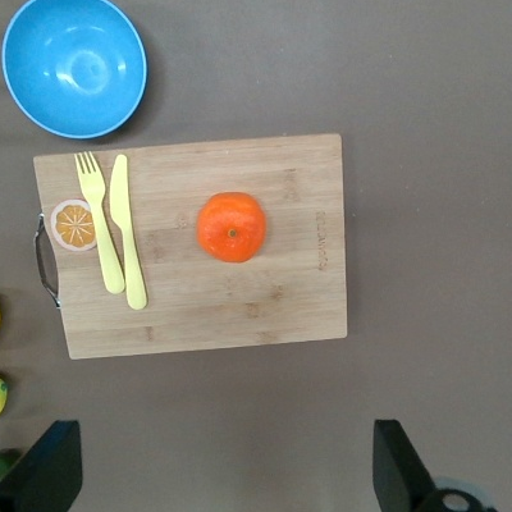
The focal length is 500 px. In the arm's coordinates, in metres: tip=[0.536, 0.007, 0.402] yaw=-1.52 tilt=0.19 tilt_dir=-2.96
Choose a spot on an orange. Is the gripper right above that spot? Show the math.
Orange: pixel (232, 224)
Where the gripper would land: (240, 212)
Offset right in the picture ≈ -0.009 m
Offset up in the picture ≈ -0.012 m
Picture right, in the arm's axes = (cos(yaw), sin(yaw)) = (cos(-1.52), sin(-1.52)) = (0.051, -0.999)
Picture up, in the arm's axes = (-sin(yaw), cos(yaw)) = (0.999, 0.051)
Move = offset right × picture right + offset up × picture up = -0.009 × (0.051, -0.999) + (-0.012) × (0.999, 0.051) = (-0.012, 0.008) m
Goal = tip + move = (0.536, 0.007) + (-0.012, 0.008) = (0.524, 0.015) m
Length of the move = √((-0.012)² + 0.008²) = 0.014 m
Lined up (within 0.02 m)? 0.014 < 0.02, so yes
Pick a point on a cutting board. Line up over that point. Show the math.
Cutting board: pixel (283, 296)
Where the gripper would land: (240, 212)
Offset right in the picture ≈ 0.045 m
Offset up in the picture ≈ -0.111 m
Picture right, in the arm's axes = (cos(yaw), sin(yaw)) = (cos(-1.52), sin(-1.52)) = (0.051, -0.999)
Picture up, in the arm's axes = (-sin(yaw), cos(yaw)) = (0.999, 0.051)
Move = offset right × picture right + offset up × picture up = 0.045 × (0.051, -0.999) + (-0.111) × (0.999, 0.051) = (-0.109, -0.051) m
Goal = tip + move = (0.536, 0.007) + (-0.109, -0.051) = (0.427, -0.044) m
Length of the move = √((-0.109)² + (-0.051)²) = 0.120 m
Lined up already (within 0.02 m)? 0.120 ≥ 0.02, so no
